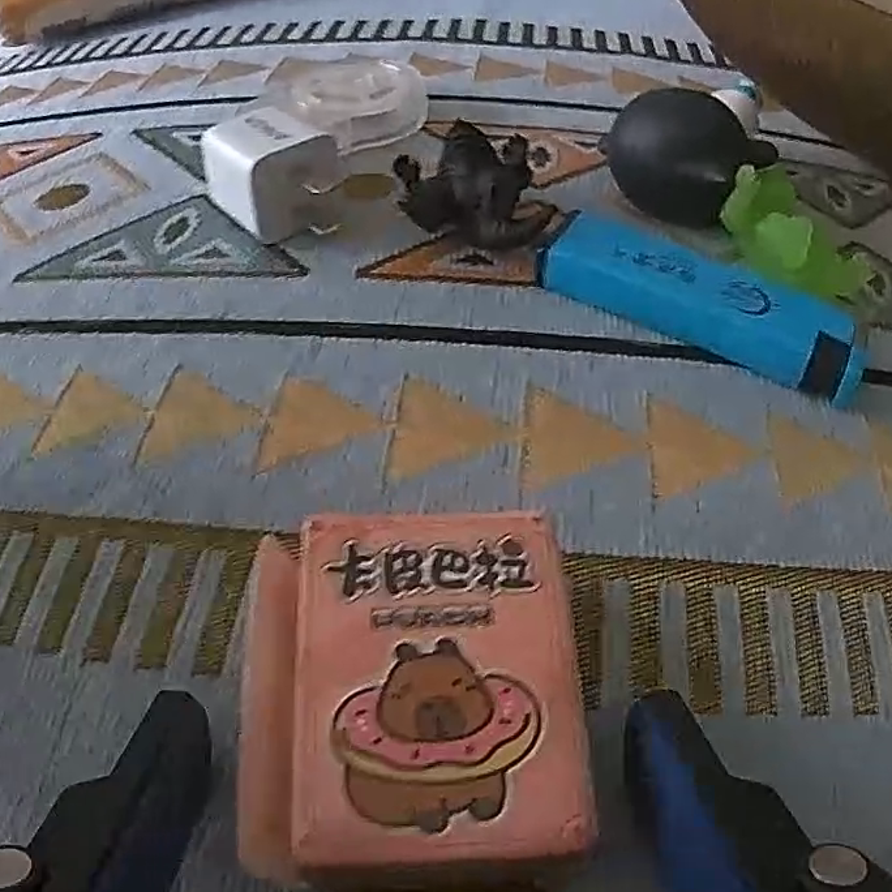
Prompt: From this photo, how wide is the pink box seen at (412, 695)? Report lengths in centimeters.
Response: 4.8 centimeters.

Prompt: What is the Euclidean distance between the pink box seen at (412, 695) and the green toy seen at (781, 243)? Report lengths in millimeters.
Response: 141 millimeters.

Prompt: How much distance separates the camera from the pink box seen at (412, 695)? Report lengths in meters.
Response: 0.106 meters.

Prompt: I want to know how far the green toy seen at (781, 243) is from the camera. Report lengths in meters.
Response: 0.172 meters.

